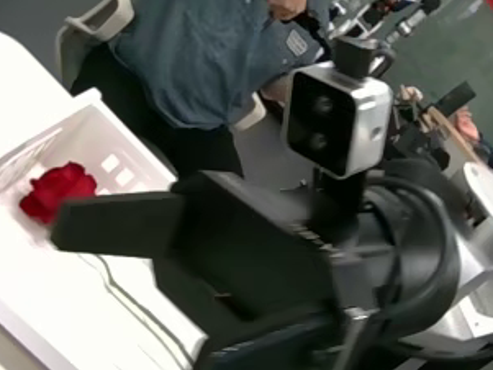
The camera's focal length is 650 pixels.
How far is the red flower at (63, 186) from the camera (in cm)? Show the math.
Actual size ≈ 7.7 cm
Endpoints: (25, 212), (85, 172)
Size in the image = sqrt((85 - 25)^2 + (212 - 172)^2) = 72 px
Depth = focal length * actual size / size in the image = 650 * 7.7 / 72 = 69.5 cm
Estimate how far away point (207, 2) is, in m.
1.36
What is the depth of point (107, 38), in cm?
149.9
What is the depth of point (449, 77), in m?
5.08
